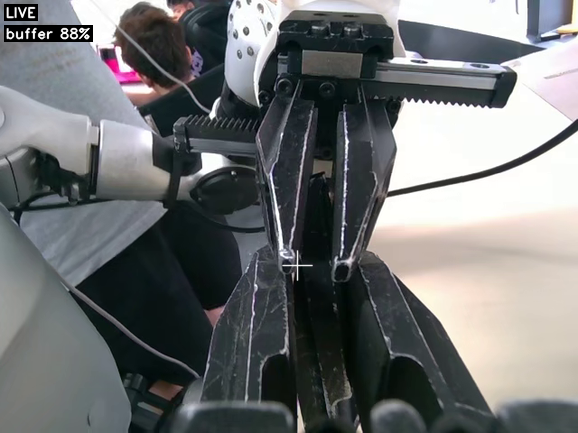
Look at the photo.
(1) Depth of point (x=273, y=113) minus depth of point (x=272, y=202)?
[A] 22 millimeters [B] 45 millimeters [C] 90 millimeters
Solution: A
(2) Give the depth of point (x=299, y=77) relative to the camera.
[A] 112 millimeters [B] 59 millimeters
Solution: A
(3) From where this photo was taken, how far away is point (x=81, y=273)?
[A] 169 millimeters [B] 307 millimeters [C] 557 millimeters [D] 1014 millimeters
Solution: C
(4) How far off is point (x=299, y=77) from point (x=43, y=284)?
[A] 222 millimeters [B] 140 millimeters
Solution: A
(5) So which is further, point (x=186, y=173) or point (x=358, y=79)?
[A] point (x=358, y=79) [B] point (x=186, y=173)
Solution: B
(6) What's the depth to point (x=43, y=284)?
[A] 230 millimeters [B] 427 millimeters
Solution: A
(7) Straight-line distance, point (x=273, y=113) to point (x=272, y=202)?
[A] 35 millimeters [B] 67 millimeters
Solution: A
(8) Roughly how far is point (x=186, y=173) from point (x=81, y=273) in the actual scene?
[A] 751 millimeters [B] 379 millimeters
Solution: B
